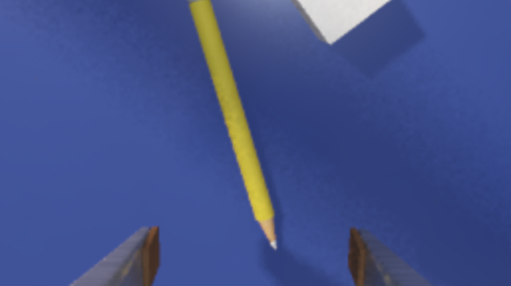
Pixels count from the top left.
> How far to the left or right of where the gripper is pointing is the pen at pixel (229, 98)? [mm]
left by 10
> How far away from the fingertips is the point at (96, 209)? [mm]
89
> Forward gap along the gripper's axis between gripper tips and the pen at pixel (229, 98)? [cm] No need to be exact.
4
